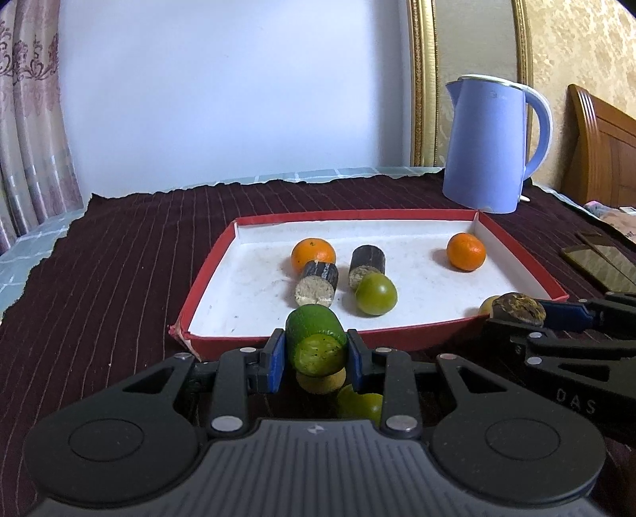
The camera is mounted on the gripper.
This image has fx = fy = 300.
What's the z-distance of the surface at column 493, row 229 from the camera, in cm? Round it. I'd say 32 centimeters.
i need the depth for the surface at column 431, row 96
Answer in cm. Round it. 66 centimeters from the camera.
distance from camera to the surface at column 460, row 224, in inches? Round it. Around 14 inches.
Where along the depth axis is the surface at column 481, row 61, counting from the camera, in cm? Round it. 60 centimeters, roughly.
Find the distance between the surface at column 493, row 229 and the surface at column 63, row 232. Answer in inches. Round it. Straight line: 31 inches.
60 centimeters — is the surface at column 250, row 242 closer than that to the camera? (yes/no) yes
